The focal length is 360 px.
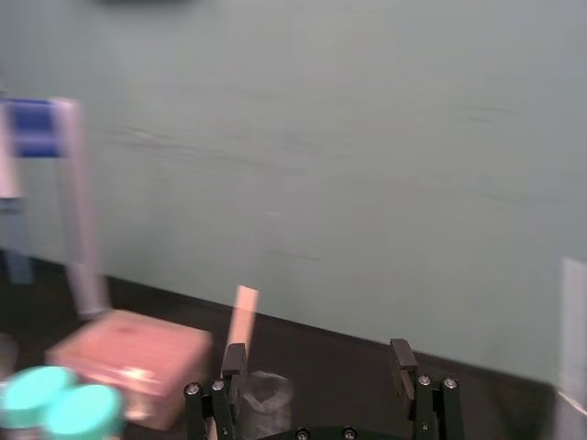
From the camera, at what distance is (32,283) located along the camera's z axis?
54.6cm

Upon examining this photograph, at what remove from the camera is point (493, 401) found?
0.383m

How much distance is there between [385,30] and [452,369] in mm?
533

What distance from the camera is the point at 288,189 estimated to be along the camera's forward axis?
73.9 cm

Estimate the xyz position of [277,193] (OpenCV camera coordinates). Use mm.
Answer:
(-41, -66, 750)

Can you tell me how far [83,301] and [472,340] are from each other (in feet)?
2.251

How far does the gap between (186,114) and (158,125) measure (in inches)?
3.06

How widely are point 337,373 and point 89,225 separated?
36.1 centimetres

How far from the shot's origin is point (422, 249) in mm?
692

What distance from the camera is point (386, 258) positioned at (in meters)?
0.718

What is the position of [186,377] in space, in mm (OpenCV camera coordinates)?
(-108, 149, 352)

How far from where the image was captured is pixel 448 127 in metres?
0.619

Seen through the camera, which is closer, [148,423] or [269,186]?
[148,423]

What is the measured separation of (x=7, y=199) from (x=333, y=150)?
19.70 inches

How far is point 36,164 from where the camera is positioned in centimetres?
92.4

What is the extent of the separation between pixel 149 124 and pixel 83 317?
1.552 ft

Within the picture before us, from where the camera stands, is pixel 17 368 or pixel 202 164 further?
pixel 202 164

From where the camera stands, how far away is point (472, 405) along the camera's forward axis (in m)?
0.376

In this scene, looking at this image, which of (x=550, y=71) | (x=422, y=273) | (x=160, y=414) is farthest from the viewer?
(x=422, y=273)

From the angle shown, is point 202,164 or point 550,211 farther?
point 202,164

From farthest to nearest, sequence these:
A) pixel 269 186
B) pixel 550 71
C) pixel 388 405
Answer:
1. pixel 269 186
2. pixel 550 71
3. pixel 388 405

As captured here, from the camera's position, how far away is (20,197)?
977 millimetres

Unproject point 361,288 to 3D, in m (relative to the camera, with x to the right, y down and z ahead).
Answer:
(0.135, 0.130, 0.753)
